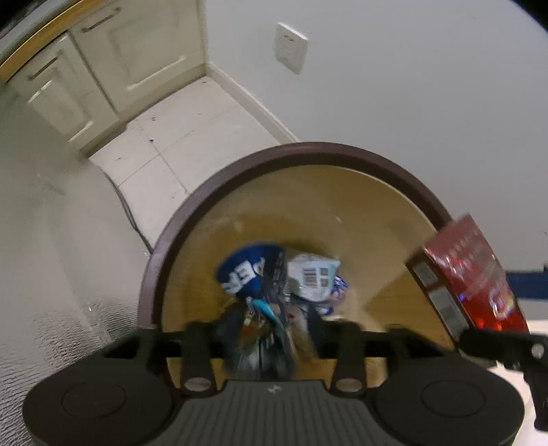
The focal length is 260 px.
Q: Let me know the depth of the point at (422, 102).
(A) 290 mm
(B) 175 mm
A: A
Q: The point at (226, 423) is how far from the camera?
(A) 47 mm
(B) 30 mm
A: A
Q: Estimate, in the real 3D scene, the distance from the point at (192, 149) to the point at (226, 423).
(A) 764 mm
(B) 1551 mm
A: A
Q: From the camera, how far is the point at (462, 111)?
(A) 241 mm
(B) 495 mm
A: A
Q: depth from camera for the point at (192, 149)
(A) 693 mm
(B) 150 mm
(C) 322 mm
(D) 70 mm
A: A
Q: Compared to the point at (171, 316), how much farther from the lens is the point at (385, 93)?
(A) 181 mm
(B) 127 mm
A: A
Q: Estimate the camera's range to the point at (117, 183).
(A) 366 mm
(B) 653 mm
(C) 205 mm
(D) 1165 mm
A: B
